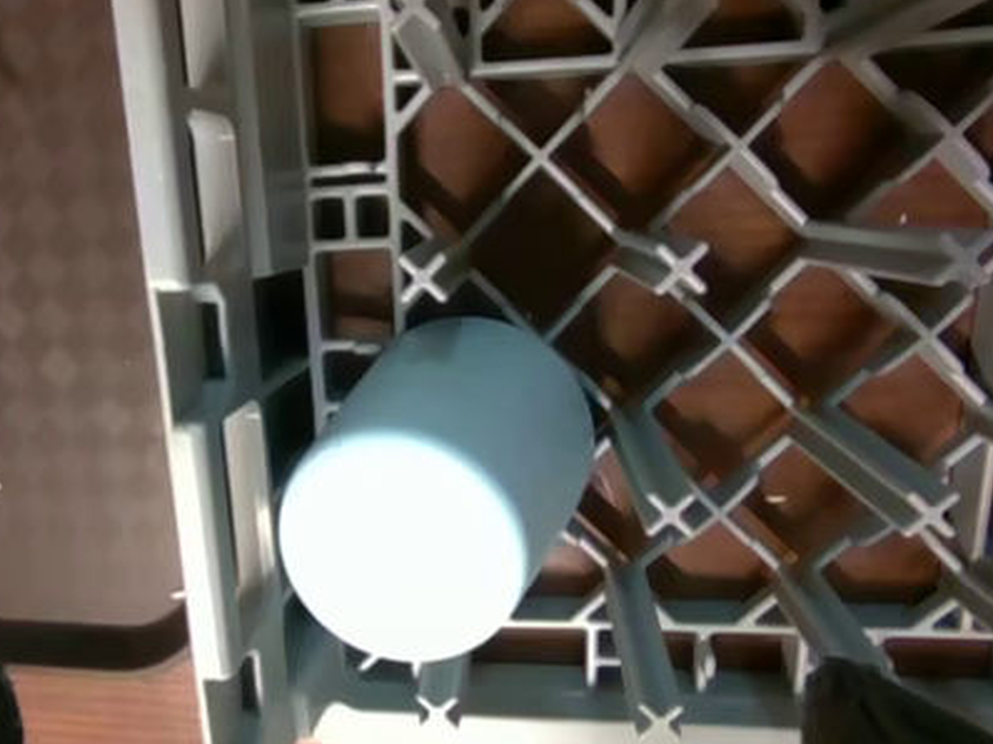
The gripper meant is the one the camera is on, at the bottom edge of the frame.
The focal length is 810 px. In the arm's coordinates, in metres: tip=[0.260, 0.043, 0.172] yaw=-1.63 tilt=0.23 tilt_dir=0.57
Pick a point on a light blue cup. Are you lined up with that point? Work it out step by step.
Light blue cup: pixel (440, 488)
Going straight down, the gripper lands at: (446, 512)
Gap right in the picture ≈ -0.001 m
Gap up in the picture ≈ 0.005 m
Picture right, in the arm's axes = (cos(yaw), sin(yaw)) = (cos(-1.63), sin(-1.63)) = (-0.059, -0.998)
Picture up, in the arm's axes = (-sin(yaw), cos(yaw)) = (0.998, -0.059)
Move = gap right × picture right + gap up × picture up = -0.001 × (-0.059, -0.998) + 0.005 × (0.998, -0.059) = (0.005, 0.001) m
Goal = tip + move = (0.260, 0.043) + (0.005, 0.001) = (0.265, 0.044) m
Distance to move = √(0.005² + 0.001²) = 0.005 m
Lined up (within 0.02 m)? 0.005 < 0.02, so yes
